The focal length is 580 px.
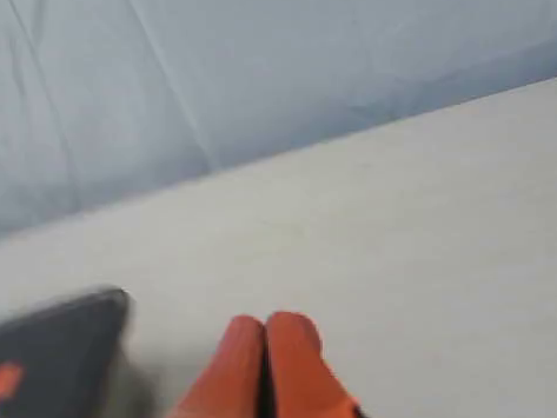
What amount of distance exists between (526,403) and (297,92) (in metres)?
0.491

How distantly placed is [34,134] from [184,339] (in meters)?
0.470

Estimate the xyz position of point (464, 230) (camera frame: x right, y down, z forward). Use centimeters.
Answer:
(14.4, 1.6, 45.4)

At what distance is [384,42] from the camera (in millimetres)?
683

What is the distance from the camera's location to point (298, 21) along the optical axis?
0.678 meters

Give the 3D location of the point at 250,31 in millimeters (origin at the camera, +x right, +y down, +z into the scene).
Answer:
(-34, -211, 689)

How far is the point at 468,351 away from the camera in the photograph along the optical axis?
1.159ft

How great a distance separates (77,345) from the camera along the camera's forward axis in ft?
1.213

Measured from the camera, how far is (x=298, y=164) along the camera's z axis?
25.47 inches

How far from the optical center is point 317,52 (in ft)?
2.278

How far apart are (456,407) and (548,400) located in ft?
0.152

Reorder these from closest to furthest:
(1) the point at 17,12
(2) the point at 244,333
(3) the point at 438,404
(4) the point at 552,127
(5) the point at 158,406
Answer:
(2) the point at 244,333 < (3) the point at 438,404 < (5) the point at 158,406 < (4) the point at 552,127 < (1) the point at 17,12

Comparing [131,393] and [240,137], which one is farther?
[240,137]

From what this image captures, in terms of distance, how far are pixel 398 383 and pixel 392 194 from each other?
21.7 cm

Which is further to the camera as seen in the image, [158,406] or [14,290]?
[14,290]

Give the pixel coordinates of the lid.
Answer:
(2, 397)

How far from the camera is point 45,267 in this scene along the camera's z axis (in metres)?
0.630

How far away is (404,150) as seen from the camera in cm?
59.8
